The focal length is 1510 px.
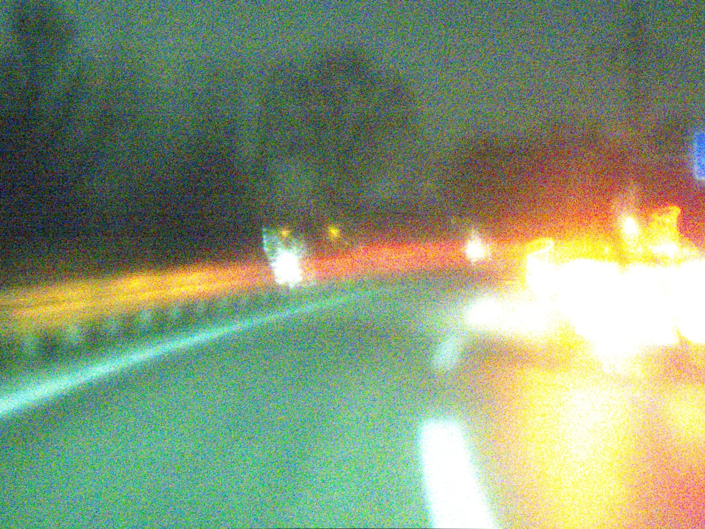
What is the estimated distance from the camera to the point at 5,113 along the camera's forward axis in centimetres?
3503

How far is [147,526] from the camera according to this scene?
26.5ft

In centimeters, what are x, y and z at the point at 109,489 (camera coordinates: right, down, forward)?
(-148, 136, 922)

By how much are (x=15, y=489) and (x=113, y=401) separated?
14.4 feet

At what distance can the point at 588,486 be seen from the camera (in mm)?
9841

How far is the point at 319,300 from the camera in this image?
33.0 metres

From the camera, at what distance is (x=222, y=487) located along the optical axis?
30.4 feet

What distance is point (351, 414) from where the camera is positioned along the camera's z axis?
13.2 metres

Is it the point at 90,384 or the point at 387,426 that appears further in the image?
the point at 90,384

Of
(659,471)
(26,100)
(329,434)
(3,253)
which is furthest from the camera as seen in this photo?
(26,100)

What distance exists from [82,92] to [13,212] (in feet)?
41.2

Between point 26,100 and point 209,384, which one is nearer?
point 209,384

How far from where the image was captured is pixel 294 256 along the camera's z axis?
36101mm

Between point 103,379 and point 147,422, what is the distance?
12.2 ft

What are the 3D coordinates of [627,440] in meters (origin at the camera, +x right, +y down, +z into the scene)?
(2.15, 1.36, 11.81)

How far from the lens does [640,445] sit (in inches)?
455

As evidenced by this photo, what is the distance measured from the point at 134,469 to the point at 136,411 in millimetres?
3235

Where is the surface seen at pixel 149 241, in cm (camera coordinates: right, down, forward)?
(-560, -63, 4154)

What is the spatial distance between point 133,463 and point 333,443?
6.42 ft

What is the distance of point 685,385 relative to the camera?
16.4 meters

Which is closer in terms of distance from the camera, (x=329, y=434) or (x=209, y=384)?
(x=329, y=434)

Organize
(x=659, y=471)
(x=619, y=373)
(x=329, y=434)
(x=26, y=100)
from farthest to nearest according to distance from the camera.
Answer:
(x=26, y=100), (x=619, y=373), (x=329, y=434), (x=659, y=471)

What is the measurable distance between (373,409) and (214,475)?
4.01 meters
